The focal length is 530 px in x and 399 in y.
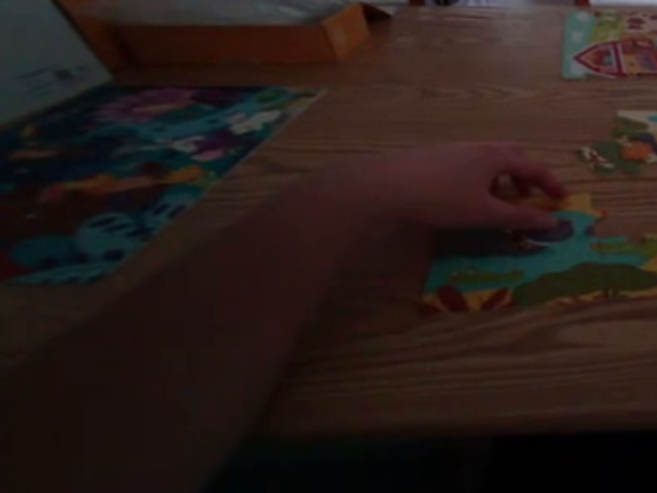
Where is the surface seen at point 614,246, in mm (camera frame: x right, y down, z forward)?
(165, 12, 324)

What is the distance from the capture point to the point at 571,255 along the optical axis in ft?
1.084

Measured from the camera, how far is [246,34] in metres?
0.679

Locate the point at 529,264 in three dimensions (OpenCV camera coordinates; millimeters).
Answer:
(111, 23, 338)

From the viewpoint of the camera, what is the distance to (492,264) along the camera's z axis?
34.8 cm

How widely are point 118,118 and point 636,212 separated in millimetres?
503

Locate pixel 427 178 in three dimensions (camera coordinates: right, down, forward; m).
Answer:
(0.048, -0.049, 0.339)

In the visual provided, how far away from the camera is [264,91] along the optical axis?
63.9cm

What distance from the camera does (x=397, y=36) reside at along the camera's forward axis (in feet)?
2.364

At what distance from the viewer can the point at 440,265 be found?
14.26 inches

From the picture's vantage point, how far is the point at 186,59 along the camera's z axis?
71.5 centimetres

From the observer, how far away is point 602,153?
0.397 m

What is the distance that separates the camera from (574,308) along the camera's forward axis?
0.301 m
